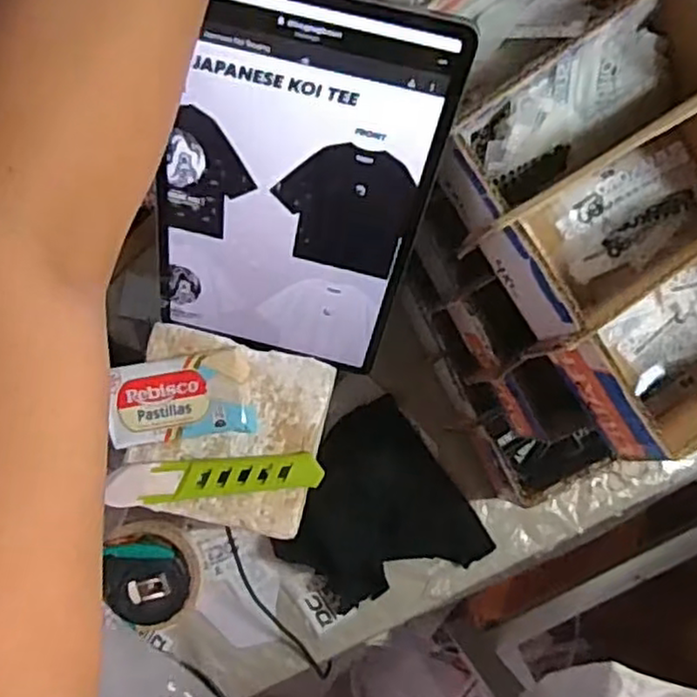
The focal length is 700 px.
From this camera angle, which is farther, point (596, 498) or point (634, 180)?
point (596, 498)

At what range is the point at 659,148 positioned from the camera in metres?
0.485

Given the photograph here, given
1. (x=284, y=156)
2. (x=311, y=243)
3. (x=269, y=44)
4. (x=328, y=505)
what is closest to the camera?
(x=269, y=44)

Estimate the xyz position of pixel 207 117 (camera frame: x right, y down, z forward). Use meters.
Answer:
(-0.080, -0.129, 0.402)

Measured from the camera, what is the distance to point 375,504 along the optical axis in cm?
60.2

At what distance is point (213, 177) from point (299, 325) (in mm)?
122

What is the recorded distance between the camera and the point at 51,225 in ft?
0.836

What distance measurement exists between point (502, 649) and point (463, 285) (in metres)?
0.836

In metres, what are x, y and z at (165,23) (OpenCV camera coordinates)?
(-0.074, -0.129, 0.289)

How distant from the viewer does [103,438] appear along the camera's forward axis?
0.263 metres

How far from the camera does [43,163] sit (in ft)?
0.817

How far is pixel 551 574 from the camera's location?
4.590 feet

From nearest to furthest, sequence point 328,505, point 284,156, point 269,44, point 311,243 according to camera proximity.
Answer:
point 269,44 < point 284,156 < point 311,243 < point 328,505

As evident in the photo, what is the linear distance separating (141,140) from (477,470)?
425 millimetres

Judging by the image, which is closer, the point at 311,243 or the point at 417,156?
the point at 417,156

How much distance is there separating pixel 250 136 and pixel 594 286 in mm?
236

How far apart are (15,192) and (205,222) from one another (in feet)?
0.691

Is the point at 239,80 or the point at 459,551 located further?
the point at 459,551

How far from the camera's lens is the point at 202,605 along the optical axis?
596 millimetres

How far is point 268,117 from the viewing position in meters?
0.395

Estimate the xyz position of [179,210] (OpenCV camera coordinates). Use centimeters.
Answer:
(-10.9, -8.7, 44.8)

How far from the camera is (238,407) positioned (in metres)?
0.490

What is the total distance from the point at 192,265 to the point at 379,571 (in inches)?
12.19
